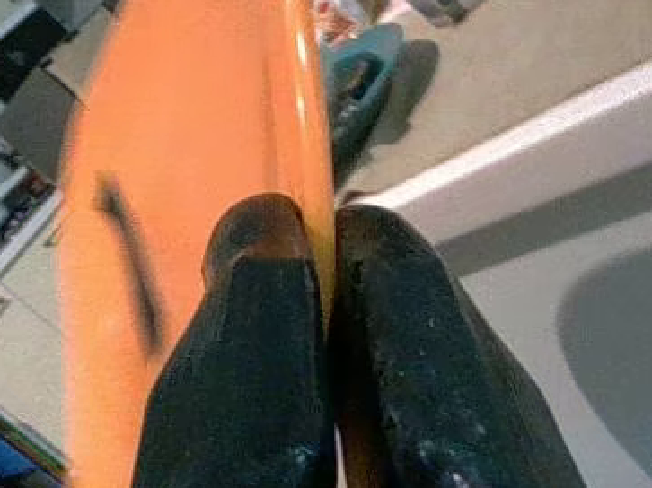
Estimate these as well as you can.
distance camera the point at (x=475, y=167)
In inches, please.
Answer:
15.2 inches
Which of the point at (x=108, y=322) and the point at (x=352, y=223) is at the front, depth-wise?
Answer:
The point at (x=352, y=223)
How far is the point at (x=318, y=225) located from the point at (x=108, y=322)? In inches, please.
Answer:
6.4 inches
